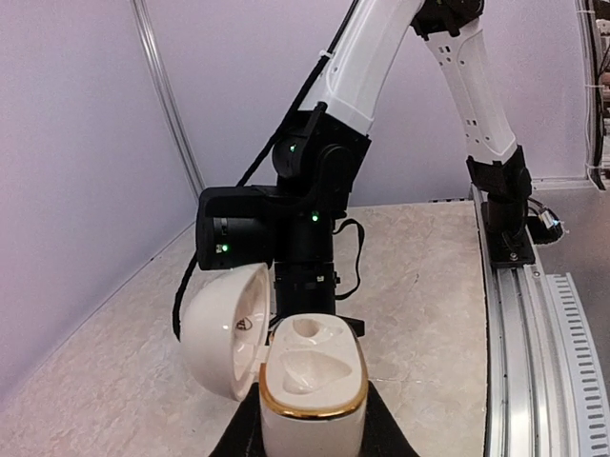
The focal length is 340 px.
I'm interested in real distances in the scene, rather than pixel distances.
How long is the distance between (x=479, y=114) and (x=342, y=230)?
349mm

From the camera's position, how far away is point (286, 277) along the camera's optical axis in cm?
29.6

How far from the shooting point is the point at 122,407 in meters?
0.362

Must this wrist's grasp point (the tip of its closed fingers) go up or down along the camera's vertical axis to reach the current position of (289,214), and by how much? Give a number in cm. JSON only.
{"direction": "up", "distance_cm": 6.2}

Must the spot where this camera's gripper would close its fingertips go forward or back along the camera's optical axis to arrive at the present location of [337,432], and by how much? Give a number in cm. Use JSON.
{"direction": "back", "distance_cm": 3.4}

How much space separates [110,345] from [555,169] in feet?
3.086

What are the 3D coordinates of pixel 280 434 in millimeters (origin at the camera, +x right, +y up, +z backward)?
(-5, -43, -61)

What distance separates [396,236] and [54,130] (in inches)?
28.46

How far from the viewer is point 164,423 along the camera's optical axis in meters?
0.332

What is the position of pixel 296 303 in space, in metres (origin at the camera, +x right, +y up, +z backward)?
(-0.008, -0.065, -0.293)

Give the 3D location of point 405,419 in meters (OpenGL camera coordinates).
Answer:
(0.096, -0.183, -0.279)

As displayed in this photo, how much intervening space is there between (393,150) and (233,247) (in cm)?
54.4

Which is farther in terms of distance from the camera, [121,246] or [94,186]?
[121,246]

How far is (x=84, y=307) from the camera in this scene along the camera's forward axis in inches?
24.04

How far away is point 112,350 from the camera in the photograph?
476 millimetres

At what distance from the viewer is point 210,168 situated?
922 mm

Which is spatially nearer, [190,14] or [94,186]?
[94,186]

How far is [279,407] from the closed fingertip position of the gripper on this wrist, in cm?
3.6

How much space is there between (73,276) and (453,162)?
851mm

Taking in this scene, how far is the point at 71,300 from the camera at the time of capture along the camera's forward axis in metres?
0.582

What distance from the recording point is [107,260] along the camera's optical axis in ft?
2.226

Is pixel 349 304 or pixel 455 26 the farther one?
pixel 349 304

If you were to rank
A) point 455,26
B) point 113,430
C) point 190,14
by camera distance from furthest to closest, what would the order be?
point 190,14
point 113,430
point 455,26

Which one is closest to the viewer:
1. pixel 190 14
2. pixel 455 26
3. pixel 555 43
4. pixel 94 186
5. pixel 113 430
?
pixel 455 26

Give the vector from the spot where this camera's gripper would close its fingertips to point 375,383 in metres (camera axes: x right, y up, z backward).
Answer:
(0.073, -0.114, -0.236)

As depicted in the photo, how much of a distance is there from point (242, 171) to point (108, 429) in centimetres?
70.7

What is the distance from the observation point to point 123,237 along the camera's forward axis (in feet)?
2.374
